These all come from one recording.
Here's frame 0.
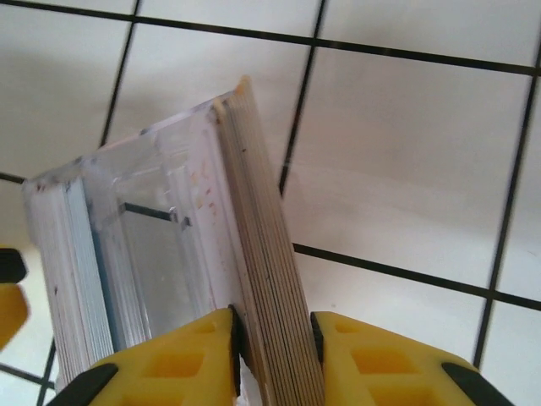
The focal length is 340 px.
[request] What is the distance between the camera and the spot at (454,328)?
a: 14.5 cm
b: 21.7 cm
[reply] a
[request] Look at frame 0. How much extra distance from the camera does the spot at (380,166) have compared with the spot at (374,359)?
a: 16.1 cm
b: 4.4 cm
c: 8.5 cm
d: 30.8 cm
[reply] c
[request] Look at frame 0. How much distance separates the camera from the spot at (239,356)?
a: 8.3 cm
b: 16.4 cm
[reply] a
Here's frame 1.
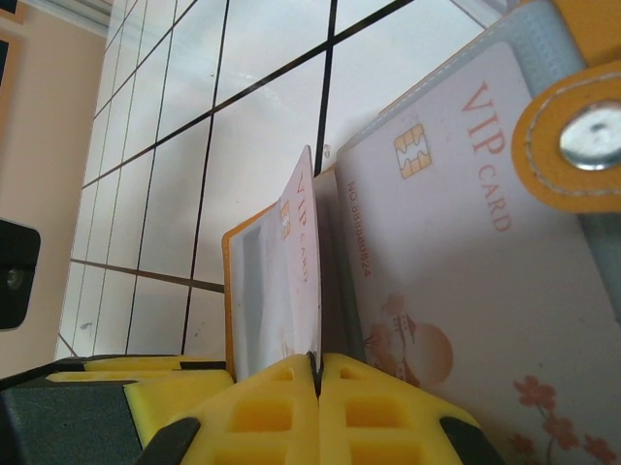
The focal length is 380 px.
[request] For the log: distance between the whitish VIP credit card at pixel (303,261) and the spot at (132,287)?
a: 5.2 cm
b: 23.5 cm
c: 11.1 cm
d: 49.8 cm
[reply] b
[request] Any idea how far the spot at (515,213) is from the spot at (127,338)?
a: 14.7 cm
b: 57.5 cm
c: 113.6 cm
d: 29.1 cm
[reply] d
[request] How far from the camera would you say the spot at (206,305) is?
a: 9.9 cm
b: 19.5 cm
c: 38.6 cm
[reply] b
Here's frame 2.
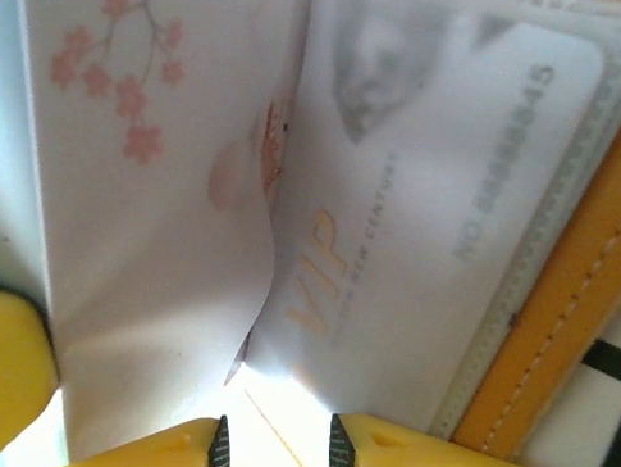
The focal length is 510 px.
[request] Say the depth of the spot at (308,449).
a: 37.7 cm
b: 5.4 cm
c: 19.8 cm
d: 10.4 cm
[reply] d
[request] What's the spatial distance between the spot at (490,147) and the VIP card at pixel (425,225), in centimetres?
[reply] 1.4 cm
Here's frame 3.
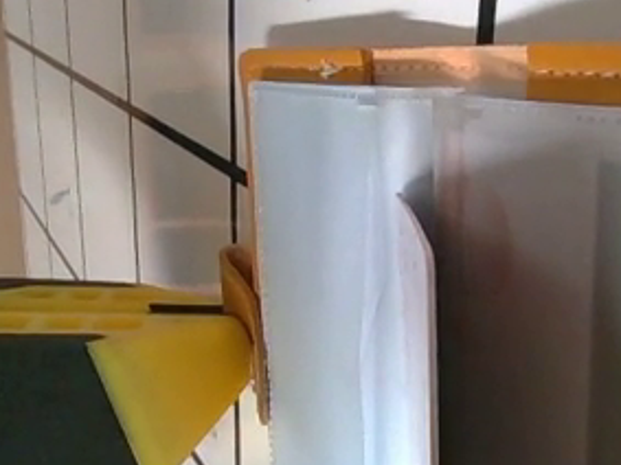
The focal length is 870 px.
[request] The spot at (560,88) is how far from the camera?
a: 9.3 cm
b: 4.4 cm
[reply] a
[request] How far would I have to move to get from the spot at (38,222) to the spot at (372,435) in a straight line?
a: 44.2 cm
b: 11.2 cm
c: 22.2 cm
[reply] a
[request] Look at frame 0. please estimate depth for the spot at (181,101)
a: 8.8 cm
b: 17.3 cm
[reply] b
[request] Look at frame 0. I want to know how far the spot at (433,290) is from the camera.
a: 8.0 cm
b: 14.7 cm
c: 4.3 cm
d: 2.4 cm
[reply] b
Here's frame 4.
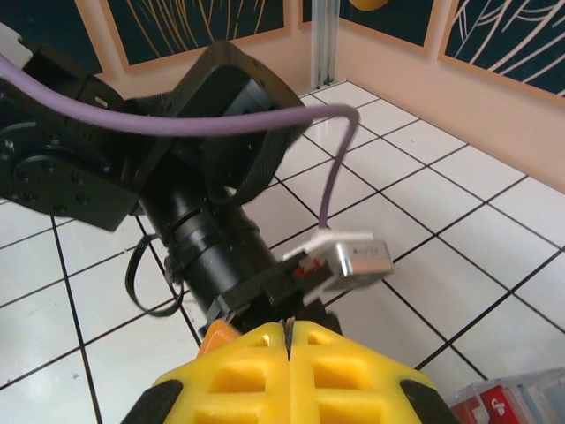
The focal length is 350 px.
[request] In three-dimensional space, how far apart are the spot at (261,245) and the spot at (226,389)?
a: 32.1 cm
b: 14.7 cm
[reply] b
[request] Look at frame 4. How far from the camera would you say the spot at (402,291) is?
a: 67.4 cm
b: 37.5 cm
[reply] b
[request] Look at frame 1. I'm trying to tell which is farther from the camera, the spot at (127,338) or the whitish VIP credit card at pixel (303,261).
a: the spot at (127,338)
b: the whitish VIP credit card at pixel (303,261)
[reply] a
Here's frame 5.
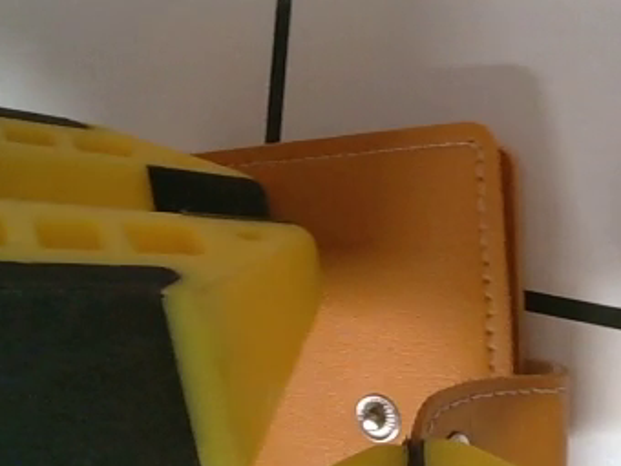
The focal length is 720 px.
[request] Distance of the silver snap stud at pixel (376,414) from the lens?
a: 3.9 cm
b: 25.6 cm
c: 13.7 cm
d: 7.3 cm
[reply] c
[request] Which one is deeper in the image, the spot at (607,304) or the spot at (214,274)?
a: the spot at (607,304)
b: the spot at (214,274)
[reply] a
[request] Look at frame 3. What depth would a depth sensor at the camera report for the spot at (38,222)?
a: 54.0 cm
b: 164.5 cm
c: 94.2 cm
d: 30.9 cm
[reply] a
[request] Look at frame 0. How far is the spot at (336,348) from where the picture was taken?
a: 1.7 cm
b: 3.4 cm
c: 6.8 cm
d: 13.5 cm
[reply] c
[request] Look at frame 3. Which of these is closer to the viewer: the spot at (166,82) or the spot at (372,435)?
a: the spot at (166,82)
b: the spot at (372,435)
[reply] b
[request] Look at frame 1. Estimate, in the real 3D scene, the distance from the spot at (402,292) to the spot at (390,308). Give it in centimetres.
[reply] 0.5 cm
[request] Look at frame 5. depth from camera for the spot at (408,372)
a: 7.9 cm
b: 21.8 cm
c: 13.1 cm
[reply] c
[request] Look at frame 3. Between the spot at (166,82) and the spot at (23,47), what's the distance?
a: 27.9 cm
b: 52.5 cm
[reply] a
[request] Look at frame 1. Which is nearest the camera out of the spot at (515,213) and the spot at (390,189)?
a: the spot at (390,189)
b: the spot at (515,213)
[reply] b
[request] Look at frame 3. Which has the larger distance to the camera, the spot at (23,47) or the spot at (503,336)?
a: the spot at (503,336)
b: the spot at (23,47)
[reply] b
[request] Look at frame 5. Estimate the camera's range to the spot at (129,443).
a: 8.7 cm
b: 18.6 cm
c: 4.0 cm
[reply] a
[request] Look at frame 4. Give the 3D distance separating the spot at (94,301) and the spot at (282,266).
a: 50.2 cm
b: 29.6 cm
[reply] b
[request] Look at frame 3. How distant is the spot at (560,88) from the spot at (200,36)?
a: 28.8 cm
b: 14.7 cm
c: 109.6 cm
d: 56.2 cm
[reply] b
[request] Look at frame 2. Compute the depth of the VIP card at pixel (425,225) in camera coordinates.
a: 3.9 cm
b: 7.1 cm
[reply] b
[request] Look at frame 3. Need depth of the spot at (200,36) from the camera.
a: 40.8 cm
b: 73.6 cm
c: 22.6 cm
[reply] c
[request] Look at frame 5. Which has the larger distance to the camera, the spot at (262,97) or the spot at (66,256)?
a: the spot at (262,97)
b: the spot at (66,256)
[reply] a
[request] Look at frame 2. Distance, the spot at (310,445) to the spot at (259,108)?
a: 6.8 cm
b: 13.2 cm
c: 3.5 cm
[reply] a
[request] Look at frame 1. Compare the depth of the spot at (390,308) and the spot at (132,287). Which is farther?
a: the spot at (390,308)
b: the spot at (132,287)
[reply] b
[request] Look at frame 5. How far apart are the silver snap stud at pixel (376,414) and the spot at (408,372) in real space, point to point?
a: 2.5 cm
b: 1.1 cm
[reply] b
